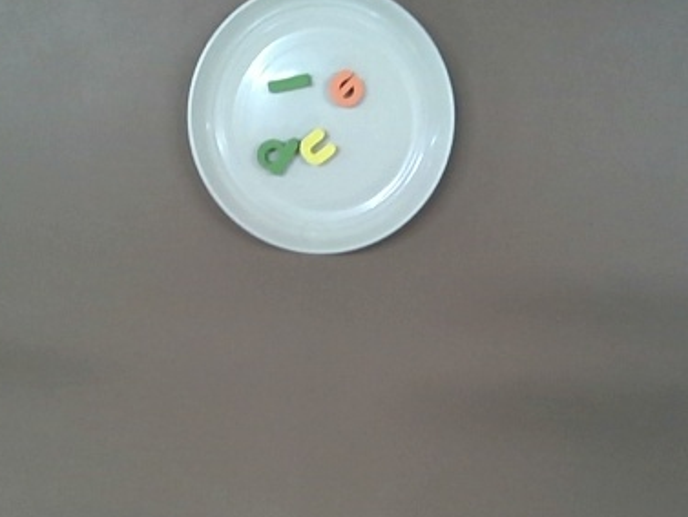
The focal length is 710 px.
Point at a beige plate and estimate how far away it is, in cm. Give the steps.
Location: (360, 201)
Endpoints: (225, 21), (417, 213)
Apparent size = √((417 - 225)² + (213 - 21)²) = 272 px
True size ≈ 20.1 cm
Depth = focal length · true size / apparent size = 710 · 20.1 / 272 = 52.5 cm
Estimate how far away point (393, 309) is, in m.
0.580
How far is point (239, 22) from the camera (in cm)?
51.7
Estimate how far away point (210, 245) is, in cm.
57.8
